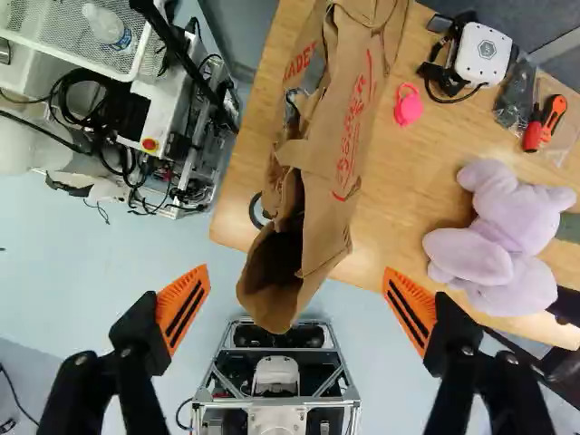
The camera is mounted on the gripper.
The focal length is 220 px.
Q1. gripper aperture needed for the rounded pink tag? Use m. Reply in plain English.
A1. 0.054 m wide.

